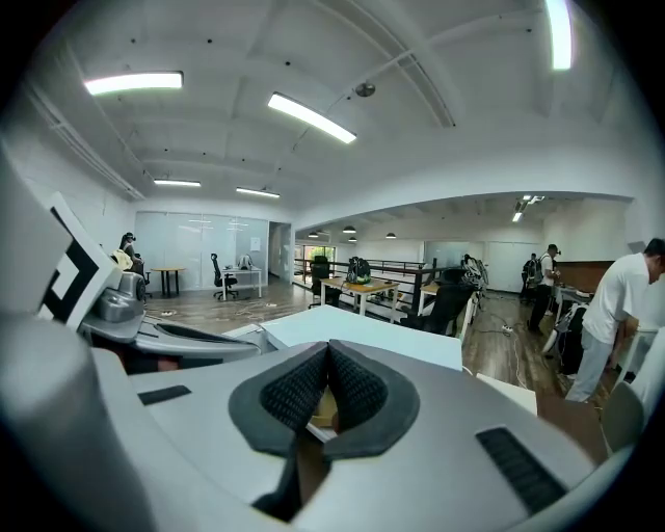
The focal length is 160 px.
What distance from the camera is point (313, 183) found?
4.604m

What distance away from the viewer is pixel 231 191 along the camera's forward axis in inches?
167.54

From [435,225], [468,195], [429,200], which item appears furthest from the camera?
[435,225]

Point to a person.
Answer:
(615, 311)

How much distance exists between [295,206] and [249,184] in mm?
1774

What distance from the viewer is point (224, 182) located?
4.083 metres

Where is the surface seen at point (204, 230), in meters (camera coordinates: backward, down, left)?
(-3.840, -0.956, 3.734)

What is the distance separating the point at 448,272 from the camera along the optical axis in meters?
1.248

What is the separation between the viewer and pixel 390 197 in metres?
2.730

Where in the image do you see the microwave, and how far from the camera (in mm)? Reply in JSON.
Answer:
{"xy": [364, 330], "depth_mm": 379}

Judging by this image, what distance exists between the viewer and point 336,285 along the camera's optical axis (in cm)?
238.1

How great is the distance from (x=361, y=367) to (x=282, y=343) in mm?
302

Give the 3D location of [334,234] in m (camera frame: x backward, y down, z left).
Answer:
(-5.457, -0.997, -0.123)

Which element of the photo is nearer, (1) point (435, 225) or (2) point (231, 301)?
(2) point (231, 301)

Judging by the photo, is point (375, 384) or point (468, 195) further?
point (468, 195)

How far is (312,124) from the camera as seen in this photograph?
1.516 meters

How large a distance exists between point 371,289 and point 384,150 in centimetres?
274.6

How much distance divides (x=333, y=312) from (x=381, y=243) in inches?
202.45

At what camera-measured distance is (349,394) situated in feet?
0.254
